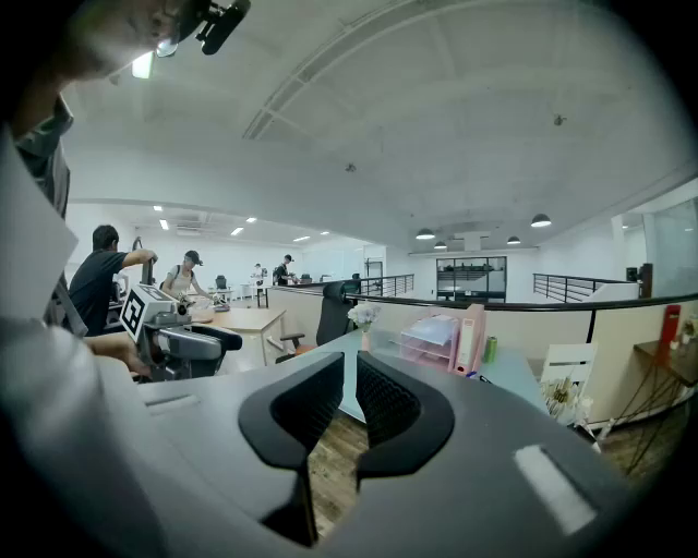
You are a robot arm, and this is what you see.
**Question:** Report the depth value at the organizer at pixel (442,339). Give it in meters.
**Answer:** Close to 0.545 m.

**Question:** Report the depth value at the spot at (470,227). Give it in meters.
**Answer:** Close to 5.455 m.

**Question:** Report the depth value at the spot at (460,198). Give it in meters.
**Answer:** Close to 4.090 m.

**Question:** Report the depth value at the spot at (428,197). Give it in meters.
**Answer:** Close to 4.260 m.

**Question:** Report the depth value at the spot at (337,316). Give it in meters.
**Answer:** Close to 1.362 m.

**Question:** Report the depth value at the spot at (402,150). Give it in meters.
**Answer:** Close to 2.669 m.

